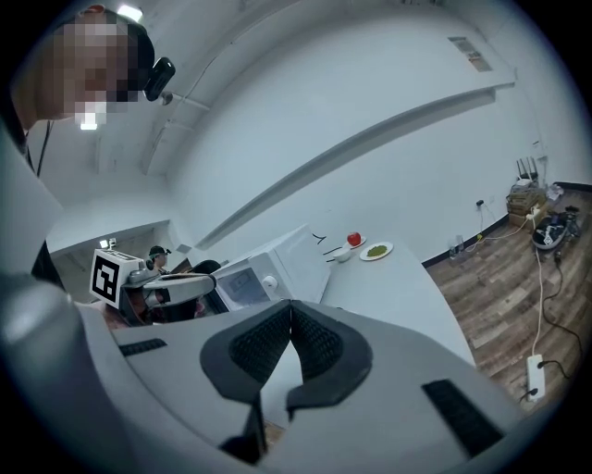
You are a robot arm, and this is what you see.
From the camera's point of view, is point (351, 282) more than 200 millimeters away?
Yep
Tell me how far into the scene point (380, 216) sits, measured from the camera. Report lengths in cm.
It's about 120.4 centimeters away.
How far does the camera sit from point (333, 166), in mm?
I'd say 1248 millimeters.
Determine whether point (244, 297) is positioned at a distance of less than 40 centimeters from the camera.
Nope
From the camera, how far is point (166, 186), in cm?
209.6 centimeters, roughly.
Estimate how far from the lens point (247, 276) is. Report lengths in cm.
Around 74.6 centimeters.
